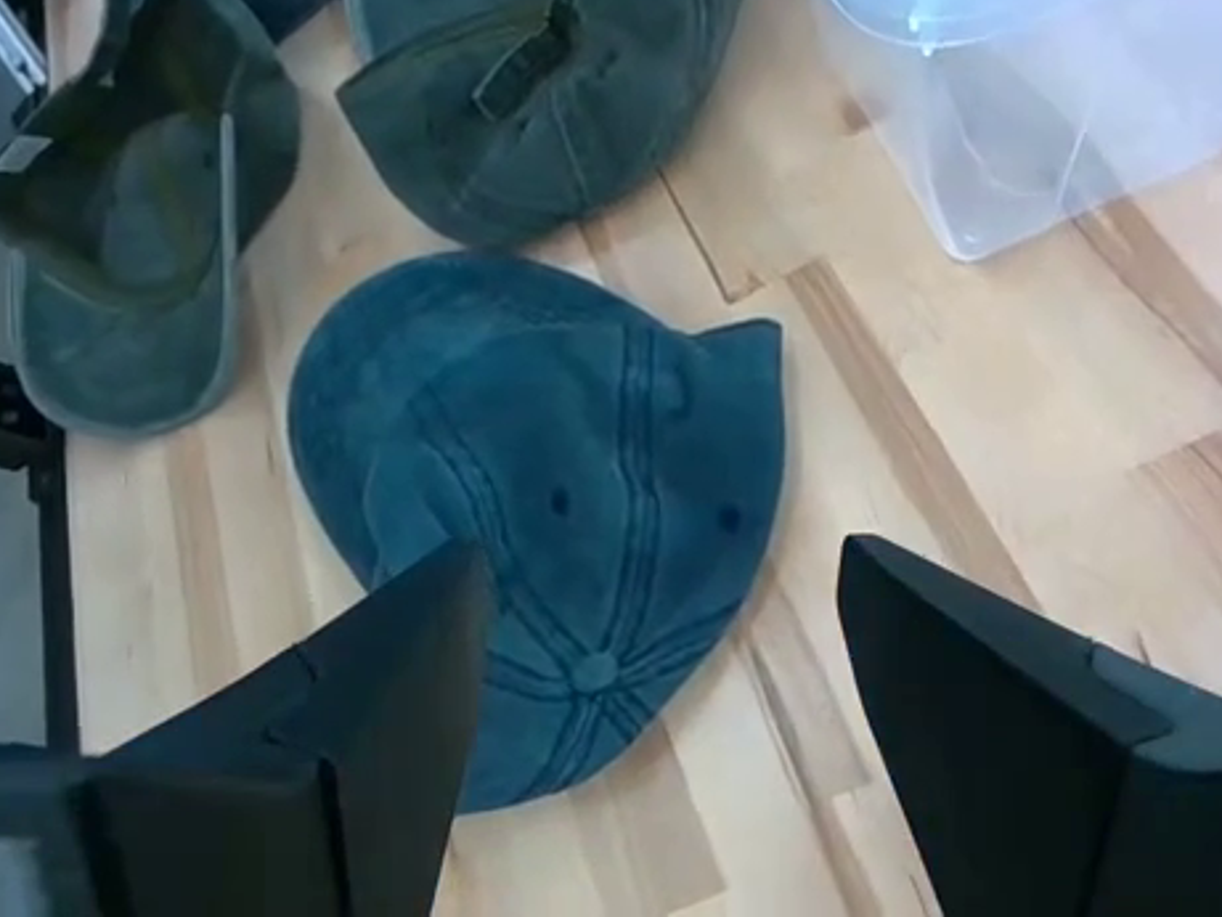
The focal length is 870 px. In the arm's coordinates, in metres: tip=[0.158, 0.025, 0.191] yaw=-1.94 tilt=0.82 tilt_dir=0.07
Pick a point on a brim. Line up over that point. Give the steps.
Brim: pixel (459, 298)
Spot straight below the gripper: (895, 699)
Offset right in the picture ≈ -0.156 m
Offset up in the picture ≈ 0.167 m
Picture right, in the arm's axes = (cos(yaw), sin(yaw)) = (cos(-1.94), sin(-1.94)) = (-0.361, -0.933)
Picture up, in the arm's axes = (-sin(yaw), cos(yaw)) = (0.933, -0.361)
Move = offset right × picture right + offset up × picture up = -0.156 × (-0.361, -0.933) + 0.167 × (0.933, -0.361) = (0.212, 0.085) m
Target = tip + move = (0.158, 0.025) + (0.212, 0.085) = (0.370, 0.110) m
Distance to move = √(0.212² + 0.085²) = 0.228 m
Already lined up (within 0.02 m)? 0.228 ≥ 0.02, so no
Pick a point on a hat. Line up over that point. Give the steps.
Hat: pixel (518, 422)
Spot straight below the gripper: (895, 699)
Offset right in the picture ≈ -0.121 m
Offset up in the picture ≈ 0.101 m
Picture right, in the arm's axes = (cos(yaw), sin(yaw)) = (cos(-1.94), sin(-1.94)) = (-0.361, -0.933)
Picture up, in the arm's axes = (-sin(yaw), cos(yaw)) = (0.933, -0.361)
Move = offset right × picture right + offset up × picture up = -0.121 × (-0.361, -0.933) + 0.101 × (0.933, -0.361) = (0.138, 0.076) m
Target = tip + move = (0.158, 0.025) + (0.138, 0.076) = (0.296, 0.101) m
Distance to move = √(0.138² + 0.076²) = 0.158 m
Already lined up (within 0.02 m)? 0.158 ≥ 0.02, so no
